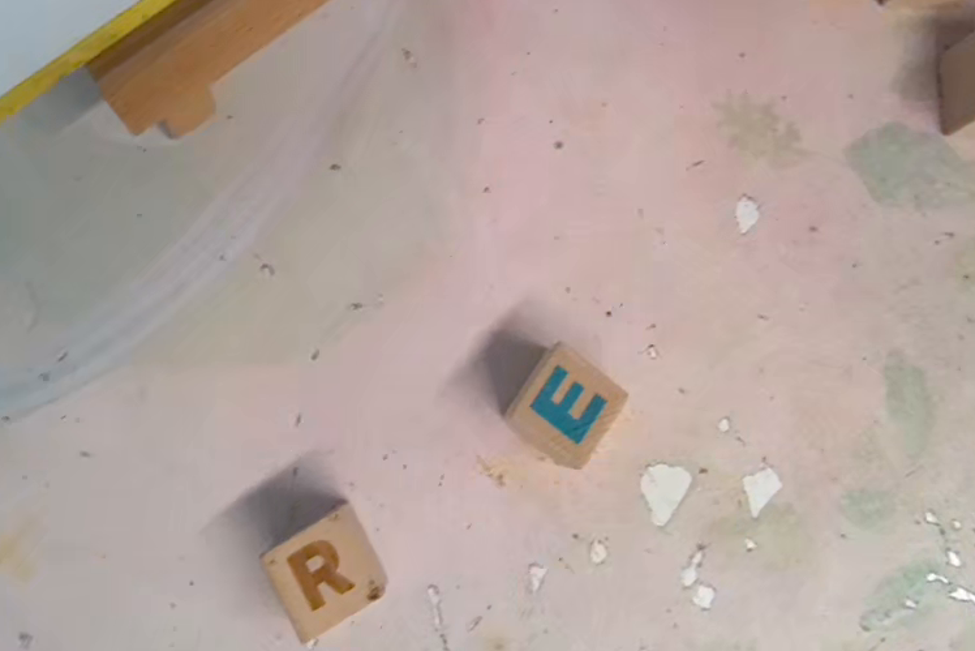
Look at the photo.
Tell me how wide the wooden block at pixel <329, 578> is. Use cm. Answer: 3.2
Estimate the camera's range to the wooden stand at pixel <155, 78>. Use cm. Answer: 25.9
